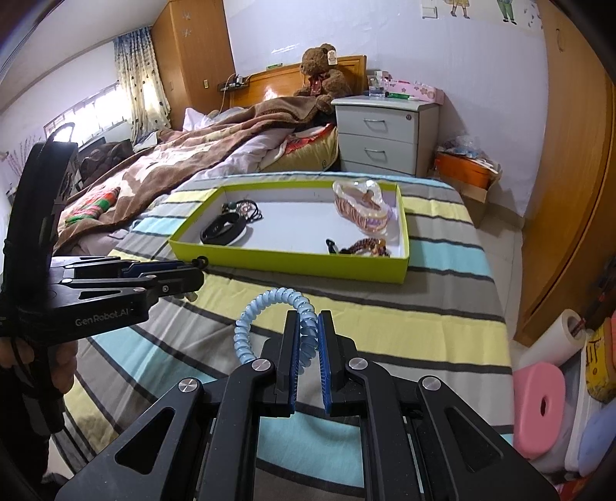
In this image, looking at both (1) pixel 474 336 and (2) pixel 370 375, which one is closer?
(2) pixel 370 375

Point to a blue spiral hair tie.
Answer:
[266,305]

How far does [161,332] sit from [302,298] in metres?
0.171

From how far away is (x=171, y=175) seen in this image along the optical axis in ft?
2.325

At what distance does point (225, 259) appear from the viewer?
9.83 inches

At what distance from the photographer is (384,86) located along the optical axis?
0.933 metres

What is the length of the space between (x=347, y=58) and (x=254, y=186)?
128.0cm

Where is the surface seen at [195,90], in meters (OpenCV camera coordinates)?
(-1.017, -1.540, 1.581)

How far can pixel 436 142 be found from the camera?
1.030 metres

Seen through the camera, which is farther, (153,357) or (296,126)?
(296,126)

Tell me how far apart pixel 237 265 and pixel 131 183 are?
1.019 metres

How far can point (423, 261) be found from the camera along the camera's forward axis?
22.9cm

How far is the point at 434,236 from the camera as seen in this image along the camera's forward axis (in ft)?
0.837

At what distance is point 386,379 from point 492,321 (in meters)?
0.172

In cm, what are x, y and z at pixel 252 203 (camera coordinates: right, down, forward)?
(-8.0, -8.3, 34.0)

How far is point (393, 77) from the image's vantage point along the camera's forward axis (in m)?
0.986

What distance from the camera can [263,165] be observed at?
847 millimetres

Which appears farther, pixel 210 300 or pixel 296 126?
pixel 296 126
